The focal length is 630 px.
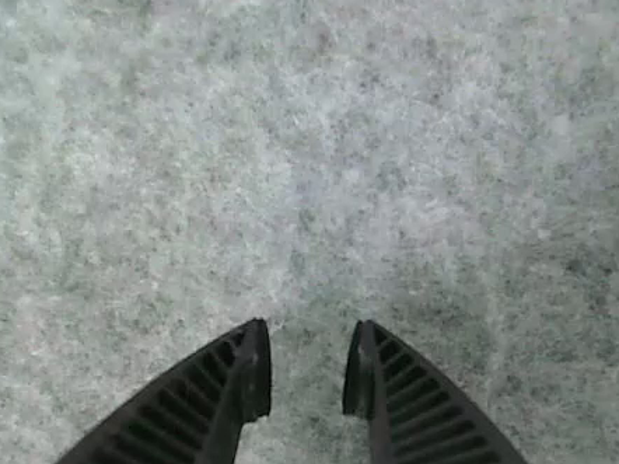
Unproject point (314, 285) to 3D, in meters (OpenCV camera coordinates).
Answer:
(0.001, 0.012, 0.139)

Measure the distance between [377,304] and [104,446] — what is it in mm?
69

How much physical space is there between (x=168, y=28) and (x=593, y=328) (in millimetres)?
114

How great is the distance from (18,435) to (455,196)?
0.353ft

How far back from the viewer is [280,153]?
0.465 feet

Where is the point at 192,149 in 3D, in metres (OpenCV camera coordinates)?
(-0.026, -0.019, 0.142)

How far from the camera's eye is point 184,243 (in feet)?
0.460

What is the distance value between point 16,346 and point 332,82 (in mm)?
91

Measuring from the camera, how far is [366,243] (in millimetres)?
139

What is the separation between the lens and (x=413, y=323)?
0.138 metres

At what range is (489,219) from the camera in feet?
0.457

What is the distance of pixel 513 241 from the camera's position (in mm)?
139

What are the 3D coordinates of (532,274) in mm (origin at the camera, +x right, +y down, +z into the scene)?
(48, 9, 138)

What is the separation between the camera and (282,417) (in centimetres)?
13.7

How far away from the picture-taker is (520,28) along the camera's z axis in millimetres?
143

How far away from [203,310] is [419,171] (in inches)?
2.22

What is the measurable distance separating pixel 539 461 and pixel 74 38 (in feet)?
0.452

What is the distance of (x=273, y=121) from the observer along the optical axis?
0.143 metres
